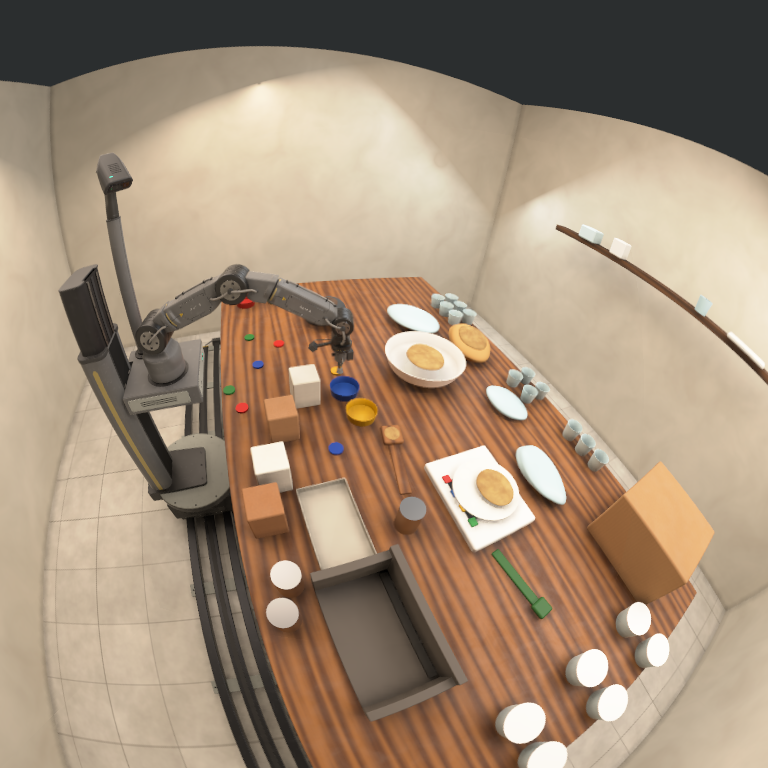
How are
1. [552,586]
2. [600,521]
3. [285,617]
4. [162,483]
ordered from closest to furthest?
[285,617] → [552,586] → [600,521] → [162,483]

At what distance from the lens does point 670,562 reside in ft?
1.795

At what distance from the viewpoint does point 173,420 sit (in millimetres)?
1831

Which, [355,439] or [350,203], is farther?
[350,203]

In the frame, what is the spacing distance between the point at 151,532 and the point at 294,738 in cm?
117.6

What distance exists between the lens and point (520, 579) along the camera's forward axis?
0.706 metres

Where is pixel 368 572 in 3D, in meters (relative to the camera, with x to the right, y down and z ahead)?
(-0.035, 0.429, 0.670)

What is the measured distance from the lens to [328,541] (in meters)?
0.747

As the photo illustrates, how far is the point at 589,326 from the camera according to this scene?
7.287 feet

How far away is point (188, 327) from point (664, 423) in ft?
12.373

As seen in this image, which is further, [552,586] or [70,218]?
[70,218]

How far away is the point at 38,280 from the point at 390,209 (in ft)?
8.997

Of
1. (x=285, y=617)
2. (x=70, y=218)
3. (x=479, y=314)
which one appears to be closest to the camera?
(x=285, y=617)

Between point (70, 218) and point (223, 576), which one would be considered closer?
point (223, 576)

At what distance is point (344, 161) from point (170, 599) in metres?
2.930

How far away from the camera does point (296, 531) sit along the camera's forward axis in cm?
75.6

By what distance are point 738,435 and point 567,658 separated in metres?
1.863

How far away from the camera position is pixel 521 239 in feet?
8.783

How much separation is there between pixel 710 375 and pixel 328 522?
2283 mm

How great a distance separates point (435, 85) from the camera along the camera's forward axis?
1.841m

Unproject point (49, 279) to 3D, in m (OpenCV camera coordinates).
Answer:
(-2.293, -0.716, 1.350)

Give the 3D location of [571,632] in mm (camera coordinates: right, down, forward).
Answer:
(486, 644, 588)

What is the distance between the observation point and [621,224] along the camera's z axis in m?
1.736
